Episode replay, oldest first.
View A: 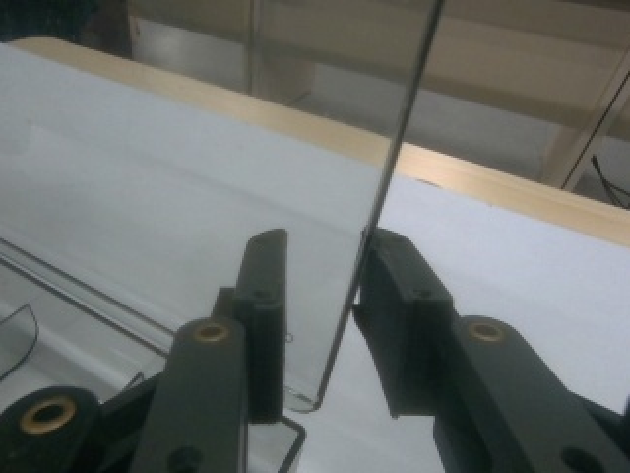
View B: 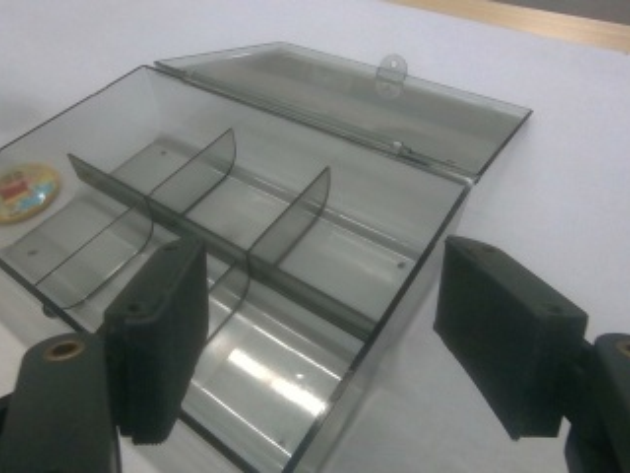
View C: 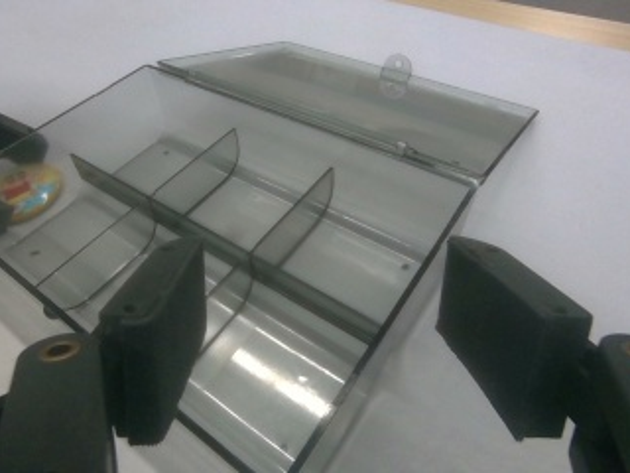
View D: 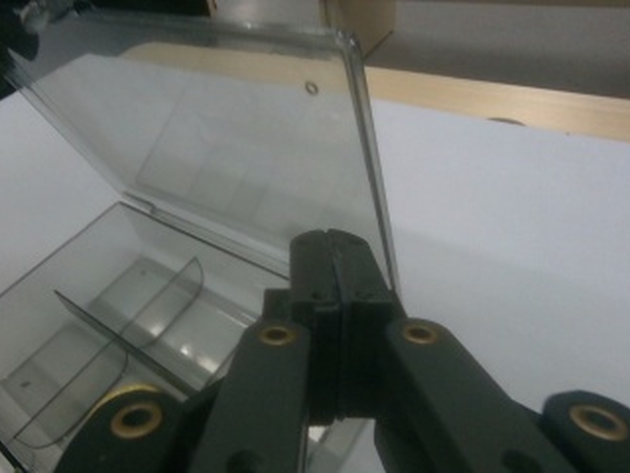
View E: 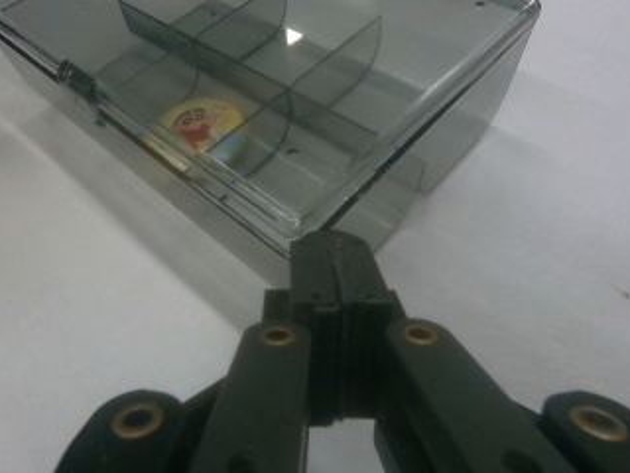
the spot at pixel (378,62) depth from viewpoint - 0.2 meters
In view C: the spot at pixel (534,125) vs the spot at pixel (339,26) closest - the spot at pixel (534,125)
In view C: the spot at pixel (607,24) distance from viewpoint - 0.4 meters
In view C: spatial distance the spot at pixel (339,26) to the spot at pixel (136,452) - 0.3 meters
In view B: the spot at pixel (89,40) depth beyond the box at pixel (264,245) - 0.2 meters
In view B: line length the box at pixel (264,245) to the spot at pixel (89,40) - 0.3 meters
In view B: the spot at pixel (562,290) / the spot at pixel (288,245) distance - 0.1 meters
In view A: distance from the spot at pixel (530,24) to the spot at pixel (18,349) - 1.5 meters
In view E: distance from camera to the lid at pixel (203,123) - 0.2 meters
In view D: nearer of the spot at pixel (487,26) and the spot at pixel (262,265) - the spot at pixel (262,265)
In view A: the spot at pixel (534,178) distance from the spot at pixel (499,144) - 0.3 meters
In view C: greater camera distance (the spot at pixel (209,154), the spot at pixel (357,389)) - the spot at pixel (209,154)
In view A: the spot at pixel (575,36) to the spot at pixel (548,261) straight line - 1.3 meters
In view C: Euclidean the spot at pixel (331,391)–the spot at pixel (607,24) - 0.4 meters
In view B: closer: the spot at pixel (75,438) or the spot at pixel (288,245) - the spot at pixel (75,438)
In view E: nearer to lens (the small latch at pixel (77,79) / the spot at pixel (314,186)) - the small latch at pixel (77,79)
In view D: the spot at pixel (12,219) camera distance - 0.3 meters
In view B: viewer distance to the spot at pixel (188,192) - 0.2 meters
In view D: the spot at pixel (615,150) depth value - 0.3 meters
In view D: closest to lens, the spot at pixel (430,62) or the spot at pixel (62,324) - the spot at pixel (62,324)
